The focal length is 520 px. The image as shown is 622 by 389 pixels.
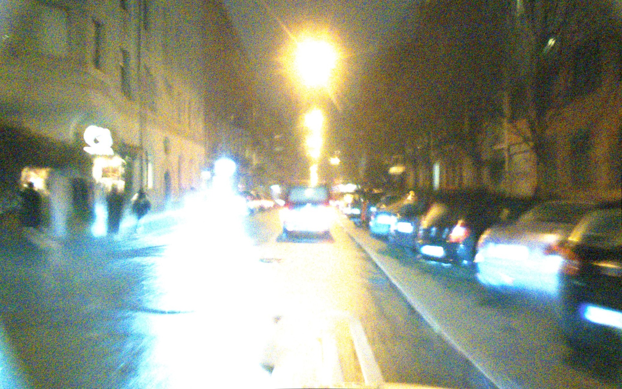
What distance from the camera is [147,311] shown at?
711 centimetres

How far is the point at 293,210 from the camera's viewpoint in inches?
744

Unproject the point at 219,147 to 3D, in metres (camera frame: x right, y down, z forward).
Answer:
(-7.98, -3.51, 43.26)

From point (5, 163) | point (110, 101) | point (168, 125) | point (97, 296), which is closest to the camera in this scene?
point (97, 296)

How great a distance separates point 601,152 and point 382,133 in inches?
849

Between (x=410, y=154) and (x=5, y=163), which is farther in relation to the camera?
(x=410, y=154)

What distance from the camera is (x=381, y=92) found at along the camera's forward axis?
34468 mm

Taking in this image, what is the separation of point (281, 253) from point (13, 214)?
9314 millimetres

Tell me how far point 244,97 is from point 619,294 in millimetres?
53201

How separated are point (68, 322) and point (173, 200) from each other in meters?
24.6

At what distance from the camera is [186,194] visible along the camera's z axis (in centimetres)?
3352

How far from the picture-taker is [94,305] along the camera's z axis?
7.38 m

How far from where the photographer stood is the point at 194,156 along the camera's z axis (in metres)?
36.5

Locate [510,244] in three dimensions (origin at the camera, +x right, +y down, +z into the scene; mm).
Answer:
(2632, 689, 7088)

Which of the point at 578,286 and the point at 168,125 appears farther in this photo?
the point at 168,125

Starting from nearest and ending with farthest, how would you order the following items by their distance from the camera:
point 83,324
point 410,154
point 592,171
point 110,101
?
1. point 83,324
2. point 110,101
3. point 592,171
4. point 410,154

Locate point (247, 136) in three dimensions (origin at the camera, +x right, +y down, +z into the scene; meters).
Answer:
(-8.47, -6.48, 64.62)

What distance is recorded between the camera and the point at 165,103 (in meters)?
29.0

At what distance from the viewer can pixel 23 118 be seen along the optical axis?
16478 millimetres

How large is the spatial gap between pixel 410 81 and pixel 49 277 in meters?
19.4

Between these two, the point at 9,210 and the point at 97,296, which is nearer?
the point at 97,296

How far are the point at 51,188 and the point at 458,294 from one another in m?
14.9

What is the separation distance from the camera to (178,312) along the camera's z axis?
687cm
